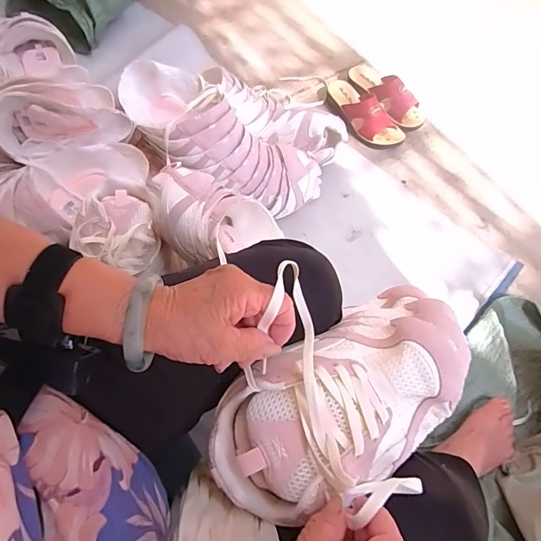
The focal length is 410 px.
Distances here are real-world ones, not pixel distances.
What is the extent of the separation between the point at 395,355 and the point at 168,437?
223 millimetres

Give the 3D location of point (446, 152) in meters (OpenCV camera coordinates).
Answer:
(0.404, -0.274, 0.946)

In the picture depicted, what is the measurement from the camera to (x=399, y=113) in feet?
3.113

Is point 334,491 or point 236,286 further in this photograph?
point 334,491

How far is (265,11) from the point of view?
1.160m

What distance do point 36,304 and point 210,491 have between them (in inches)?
9.09

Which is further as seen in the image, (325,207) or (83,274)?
(325,207)

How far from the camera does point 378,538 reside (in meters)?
0.263

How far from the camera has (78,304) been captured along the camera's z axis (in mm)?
256

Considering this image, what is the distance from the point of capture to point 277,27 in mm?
1118

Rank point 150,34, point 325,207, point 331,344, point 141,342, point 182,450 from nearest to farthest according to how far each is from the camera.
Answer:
point 141,342 → point 331,344 → point 182,450 → point 325,207 → point 150,34

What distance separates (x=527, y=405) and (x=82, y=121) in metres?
0.910

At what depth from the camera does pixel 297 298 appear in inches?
13.89

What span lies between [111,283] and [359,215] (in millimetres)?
691

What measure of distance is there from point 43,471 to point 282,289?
0.624 ft

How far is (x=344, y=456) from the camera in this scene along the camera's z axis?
0.319 m

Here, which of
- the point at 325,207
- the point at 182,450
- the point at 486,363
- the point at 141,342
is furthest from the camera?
the point at 325,207

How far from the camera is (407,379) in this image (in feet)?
1.124

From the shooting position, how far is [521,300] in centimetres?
80.0

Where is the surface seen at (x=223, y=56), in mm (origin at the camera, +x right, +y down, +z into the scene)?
(-129, -585, 1077)

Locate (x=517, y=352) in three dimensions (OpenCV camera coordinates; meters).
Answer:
(0.445, 0.145, 0.776)

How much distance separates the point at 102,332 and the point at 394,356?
23.2 centimetres

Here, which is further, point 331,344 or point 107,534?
point 331,344
